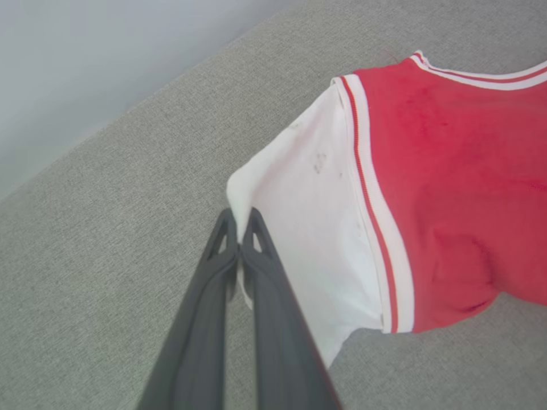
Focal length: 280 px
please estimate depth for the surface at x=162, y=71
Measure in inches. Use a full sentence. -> From the lens, the surface at x=162, y=71 is about 15.1 in away.
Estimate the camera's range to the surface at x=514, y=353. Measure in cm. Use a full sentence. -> The range from the camera to the surface at x=514, y=353 is 18.7 cm.
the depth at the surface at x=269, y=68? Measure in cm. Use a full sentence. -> Seen from the camera, the surface at x=269, y=68 lies at a depth of 25.3 cm.
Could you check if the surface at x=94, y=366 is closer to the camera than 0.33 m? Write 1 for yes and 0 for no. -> 1
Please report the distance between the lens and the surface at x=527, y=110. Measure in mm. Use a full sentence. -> Relative to the camera, the surface at x=527, y=110 sits at a depth of 224 mm.
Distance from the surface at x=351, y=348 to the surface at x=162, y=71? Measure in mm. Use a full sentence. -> The straight-line distance between the surface at x=162, y=71 and the surface at x=351, y=348 is 408 mm.
